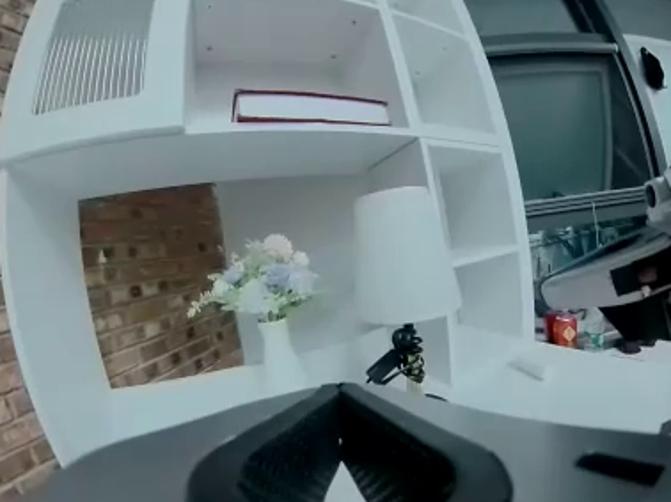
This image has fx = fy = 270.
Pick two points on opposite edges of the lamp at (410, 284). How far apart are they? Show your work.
Actual span ≈ 13.3 cm
Opposite edges: (356, 293), (454, 278)
Span in pixels = √((454 − 356)² + (293 − 278)²) = 99 px
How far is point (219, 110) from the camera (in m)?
0.564
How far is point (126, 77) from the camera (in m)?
0.284
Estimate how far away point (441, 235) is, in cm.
34.8
